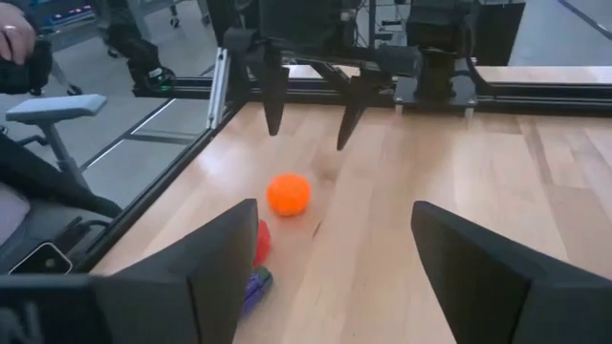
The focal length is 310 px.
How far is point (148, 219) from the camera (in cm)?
39.5
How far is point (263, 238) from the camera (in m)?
0.312
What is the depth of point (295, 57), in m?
0.294
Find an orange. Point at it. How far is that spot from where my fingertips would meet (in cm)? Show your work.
Where the fingertips would meet: at (335, 223), depth ≈ 10.9 cm
Orange: at (288, 194), depth ≈ 35.5 cm
Forward = object depth - fingertip depth = 35.5 - 10.9 = 24.6 cm
Right of the fingertips ≈ -2.9 cm
Down from the fingertips ≈ 0.8 cm
Total distance = √(forward² + right² + down²) = √(24.6² + (-2.9)² + 0.8²) = 24.8 cm
